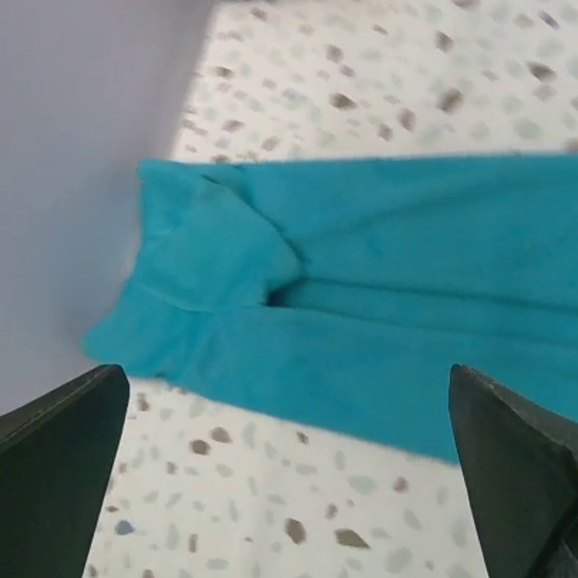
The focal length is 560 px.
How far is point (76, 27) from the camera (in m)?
0.531
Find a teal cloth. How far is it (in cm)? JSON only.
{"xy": [312, 292], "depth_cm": 45.5}
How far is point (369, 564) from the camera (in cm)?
37.4
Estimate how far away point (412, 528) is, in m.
0.368
